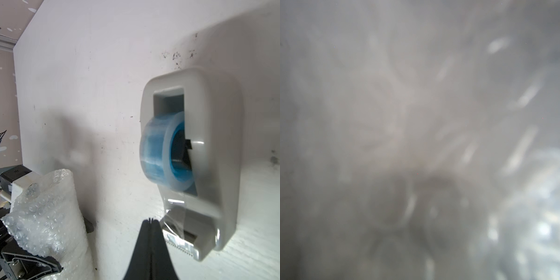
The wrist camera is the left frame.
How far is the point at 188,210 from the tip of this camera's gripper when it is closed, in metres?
0.034

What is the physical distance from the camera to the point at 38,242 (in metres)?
0.200

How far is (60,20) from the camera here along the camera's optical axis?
308 millimetres

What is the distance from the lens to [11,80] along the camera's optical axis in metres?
0.675

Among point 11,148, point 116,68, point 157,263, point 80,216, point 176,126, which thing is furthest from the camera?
point 11,148

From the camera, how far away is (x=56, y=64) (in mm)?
340

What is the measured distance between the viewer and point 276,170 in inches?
3.82

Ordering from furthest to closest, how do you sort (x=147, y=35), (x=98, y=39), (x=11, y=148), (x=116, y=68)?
(x=11, y=148) → (x=98, y=39) → (x=116, y=68) → (x=147, y=35)

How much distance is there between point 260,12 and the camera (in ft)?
0.312

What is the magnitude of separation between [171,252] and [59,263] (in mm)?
155

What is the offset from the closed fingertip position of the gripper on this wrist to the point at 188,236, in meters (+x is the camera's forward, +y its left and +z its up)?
(0.008, -0.025, -0.010)

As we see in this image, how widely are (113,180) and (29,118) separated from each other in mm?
457

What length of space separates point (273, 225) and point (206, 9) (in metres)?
0.156

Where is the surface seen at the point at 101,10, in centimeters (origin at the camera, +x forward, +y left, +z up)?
(21.5, 5.2, 16.4)

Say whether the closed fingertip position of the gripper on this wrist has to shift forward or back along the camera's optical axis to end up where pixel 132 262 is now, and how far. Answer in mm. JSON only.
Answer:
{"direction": "back", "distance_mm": 31}

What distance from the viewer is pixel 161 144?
0.085 metres

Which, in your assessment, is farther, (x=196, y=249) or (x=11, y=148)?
(x=11, y=148)

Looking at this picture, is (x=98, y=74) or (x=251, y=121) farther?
(x=98, y=74)

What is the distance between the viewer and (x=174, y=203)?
12.2cm

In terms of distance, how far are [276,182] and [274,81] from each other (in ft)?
0.200

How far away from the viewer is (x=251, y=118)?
0.104m

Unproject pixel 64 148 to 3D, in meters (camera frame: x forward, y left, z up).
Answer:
(0.347, 0.159, -0.017)

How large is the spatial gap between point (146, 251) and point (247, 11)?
14.8 cm

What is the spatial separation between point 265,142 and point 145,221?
91 millimetres

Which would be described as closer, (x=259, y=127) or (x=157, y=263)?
(x=157, y=263)

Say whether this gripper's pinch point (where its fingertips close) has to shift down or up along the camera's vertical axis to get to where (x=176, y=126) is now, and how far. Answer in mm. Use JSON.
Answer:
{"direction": "up", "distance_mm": 57}

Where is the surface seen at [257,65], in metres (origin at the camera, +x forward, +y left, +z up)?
(0.099, -0.078, 0.046)
